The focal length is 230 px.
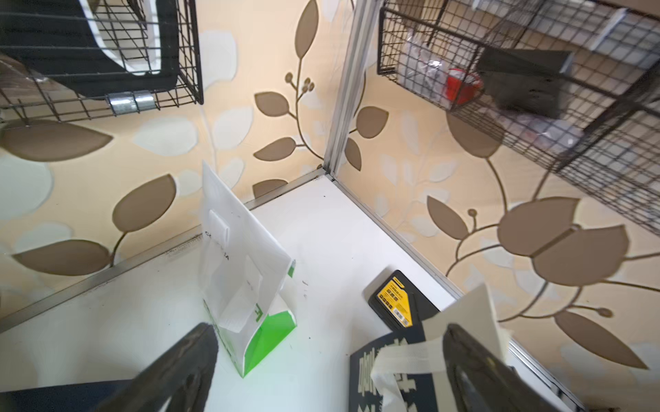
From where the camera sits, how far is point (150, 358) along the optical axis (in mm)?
318

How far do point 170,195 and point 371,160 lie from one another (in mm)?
436

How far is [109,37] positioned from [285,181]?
458 millimetres

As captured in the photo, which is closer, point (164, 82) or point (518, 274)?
point (164, 82)

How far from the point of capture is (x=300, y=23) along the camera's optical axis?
0.380 metres

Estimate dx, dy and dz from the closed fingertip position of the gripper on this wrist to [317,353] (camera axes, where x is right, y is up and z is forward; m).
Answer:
(-0.019, -0.166, 0.264)

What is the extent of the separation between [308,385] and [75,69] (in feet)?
1.289

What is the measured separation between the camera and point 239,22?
319mm

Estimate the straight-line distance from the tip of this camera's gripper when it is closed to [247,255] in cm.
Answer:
13.0

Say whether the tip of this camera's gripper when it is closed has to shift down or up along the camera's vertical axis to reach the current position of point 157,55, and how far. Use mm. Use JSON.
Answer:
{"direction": "up", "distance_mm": 144}

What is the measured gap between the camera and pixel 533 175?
0.364 m

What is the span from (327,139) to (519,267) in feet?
1.606

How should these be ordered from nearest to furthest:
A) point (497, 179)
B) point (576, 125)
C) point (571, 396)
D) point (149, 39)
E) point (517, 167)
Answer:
1. point (149, 39)
2. point (576, 125)
3. point (517, 167)
4. point (497, 179)
5. point (571, 396)

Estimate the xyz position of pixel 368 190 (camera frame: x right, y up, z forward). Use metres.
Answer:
(0.108, 0.039, 0.633)

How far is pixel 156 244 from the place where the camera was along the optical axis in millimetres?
431

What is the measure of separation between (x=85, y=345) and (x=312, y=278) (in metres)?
0.329

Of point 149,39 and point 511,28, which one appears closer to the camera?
point 149,39

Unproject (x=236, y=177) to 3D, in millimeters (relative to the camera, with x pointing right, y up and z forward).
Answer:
(-190, 54, 475)

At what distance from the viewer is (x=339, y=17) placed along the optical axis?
0.424 metres

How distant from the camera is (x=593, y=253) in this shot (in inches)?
13.69

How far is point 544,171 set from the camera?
352mm

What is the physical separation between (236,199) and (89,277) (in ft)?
1.273

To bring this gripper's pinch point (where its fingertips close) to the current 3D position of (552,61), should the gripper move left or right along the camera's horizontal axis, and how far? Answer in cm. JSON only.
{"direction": "right", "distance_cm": 18.2}

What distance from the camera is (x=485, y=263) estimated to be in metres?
0.475

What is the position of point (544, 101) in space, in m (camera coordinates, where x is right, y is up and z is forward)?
(0.215, 0.098, 0.229)

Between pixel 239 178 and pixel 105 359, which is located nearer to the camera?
pixel 105 359

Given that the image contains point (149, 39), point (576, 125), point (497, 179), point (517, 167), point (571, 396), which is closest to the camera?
point (149, 39)
